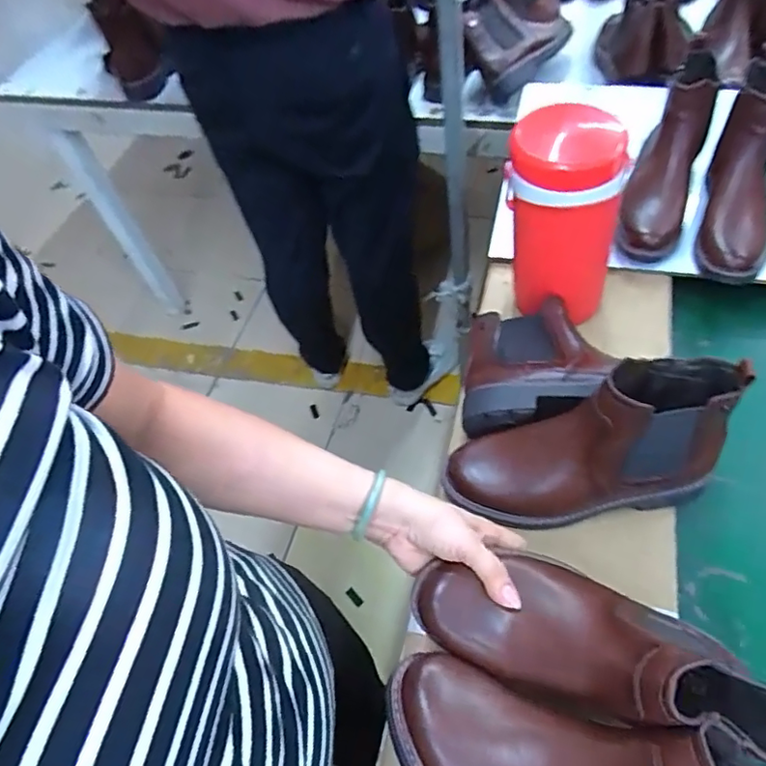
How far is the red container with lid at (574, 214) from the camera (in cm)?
66.2
